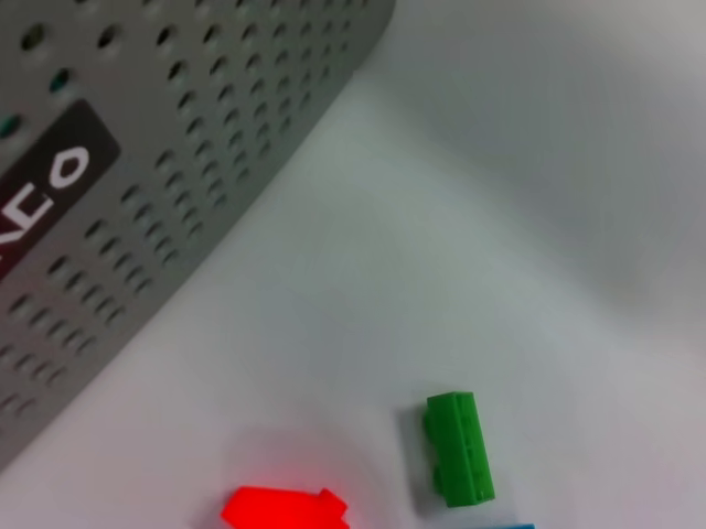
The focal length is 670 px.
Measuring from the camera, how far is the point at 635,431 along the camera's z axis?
0.701 ft

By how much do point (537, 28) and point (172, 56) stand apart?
0.176 metres

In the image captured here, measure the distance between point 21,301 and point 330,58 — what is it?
112 millimetres

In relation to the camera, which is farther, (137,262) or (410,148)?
(410,148)

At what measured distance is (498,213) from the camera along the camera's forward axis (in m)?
0.233

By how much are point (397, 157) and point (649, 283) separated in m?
0.095

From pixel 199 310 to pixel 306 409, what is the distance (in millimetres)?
47

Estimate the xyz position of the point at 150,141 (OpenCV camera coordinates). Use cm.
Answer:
(-3.9, -2.5, 13.5)

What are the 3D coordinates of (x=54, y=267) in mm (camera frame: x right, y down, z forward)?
(-58, 0, 134)

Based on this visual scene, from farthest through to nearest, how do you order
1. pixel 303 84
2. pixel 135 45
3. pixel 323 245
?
1. pixel 323 245
2. pixel 303 84
3. pixel 135 45

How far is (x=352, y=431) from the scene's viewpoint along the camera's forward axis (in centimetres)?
20.8

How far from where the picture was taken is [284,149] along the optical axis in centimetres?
21.0

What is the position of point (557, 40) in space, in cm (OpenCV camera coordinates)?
(7.9, -8.6, 25.5)

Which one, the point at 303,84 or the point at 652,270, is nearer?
the point at 303,84

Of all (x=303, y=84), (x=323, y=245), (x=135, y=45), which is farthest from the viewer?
(x=323, y=245)

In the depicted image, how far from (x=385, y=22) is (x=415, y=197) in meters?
0.062

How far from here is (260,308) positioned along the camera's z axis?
21.8 cm

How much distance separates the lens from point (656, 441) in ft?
0.700

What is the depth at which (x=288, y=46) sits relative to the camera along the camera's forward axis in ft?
0.541

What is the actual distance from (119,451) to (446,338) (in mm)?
106

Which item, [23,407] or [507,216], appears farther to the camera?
[507,216]

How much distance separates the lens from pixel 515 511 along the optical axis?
204 mm

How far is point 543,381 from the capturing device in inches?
8.53
